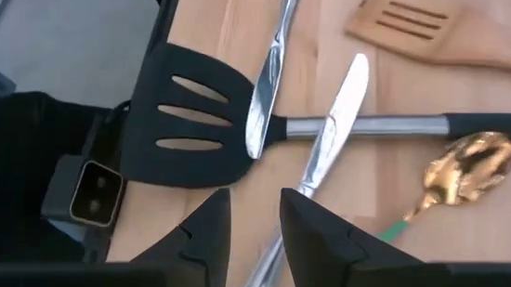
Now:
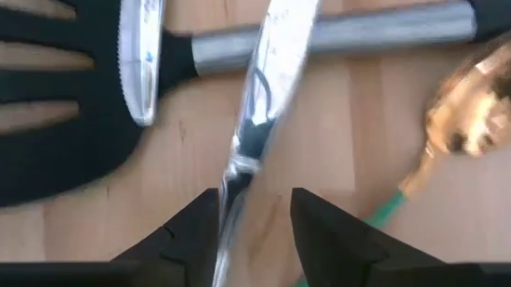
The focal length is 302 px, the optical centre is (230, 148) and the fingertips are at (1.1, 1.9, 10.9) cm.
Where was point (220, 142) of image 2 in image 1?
[294, 178]
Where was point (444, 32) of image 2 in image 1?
[432, 131]
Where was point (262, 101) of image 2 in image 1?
[321, 155]
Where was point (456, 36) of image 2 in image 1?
[438, 133]
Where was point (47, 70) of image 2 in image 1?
[211, 125]
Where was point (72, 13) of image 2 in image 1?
[227, 101]
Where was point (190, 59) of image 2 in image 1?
[284, 130]
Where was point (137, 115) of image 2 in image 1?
[251, 154]
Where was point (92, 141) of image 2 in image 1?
[225, 163]
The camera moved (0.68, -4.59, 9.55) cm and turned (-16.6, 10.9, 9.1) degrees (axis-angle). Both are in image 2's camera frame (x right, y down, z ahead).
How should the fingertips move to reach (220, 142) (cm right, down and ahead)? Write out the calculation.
In image 1: (294, 178)
Lens distortion: small
Without the rotation = (294, 178) rotated by (16.6, -10.9, -9.1) degrees = (233, 84)
Disparity in y = 84 − 142 = -58 px
Pixels from centre = 84 − 148 = -64 px
Depth = (focal length × move down − pixels from centre × move ahead) / disparity = (302 × (-4.59) − (-64) × 9.55) / (-58) = (-1386.18 − (-611.2)) / (-58) = -774.98 / (-58) = 13.4 cm
Right of the camera = (x − centre x) × depth / focal length = (220 − 230) × 13.4 / 302 = -0.4 cm
Down from the camera = (y − centre y) × depth / focal length = (142 − 148) × 13.4 / 302 = -0.3 cm
Offset = (right, down, depth) − fingertips = (-0.4, -0.3, 13.4) − (1.1, 1.9, 10.9) = (-1.5, -2.2, 2.5) cm
Between the fingers? no
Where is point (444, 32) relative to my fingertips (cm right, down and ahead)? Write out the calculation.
In image 1: (432, 131)
Lens distortion: small
Without the rotation = (432, 131) rotated by (16.6, -10.9, -9.1) degrees = (357, 18)
Disparity in x = 357 − 444 = -87 px
Pixels from centre = 357 − 230 = 127 px
Depth = (focal length × move right − pixels from centre × move ahead) / disparity = (302 × 0.68 − 127 × 9.55) / (-87) = (205.36 − 1212.85) / (-87) = -1007.49 / (-87) = 11.6 cm
Right of the camera ≈ 8.4 cm
Down from the camera ≈ -4.5 cm
Offset = (right, down, depth) − fingertips = (8.4, -4.5, 11.6) − (1.1, 1.9, 10.9) = (7.3, -6.4, 0.7) cm
Between the fingers? no
